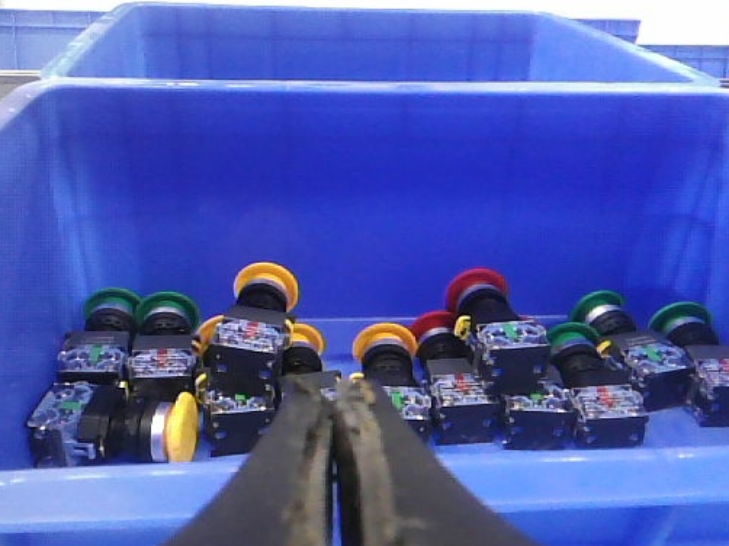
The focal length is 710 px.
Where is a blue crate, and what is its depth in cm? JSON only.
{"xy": [144, 41], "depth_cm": 69.0}
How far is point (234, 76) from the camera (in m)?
0.721
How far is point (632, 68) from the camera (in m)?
0.540
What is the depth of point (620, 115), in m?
0.431
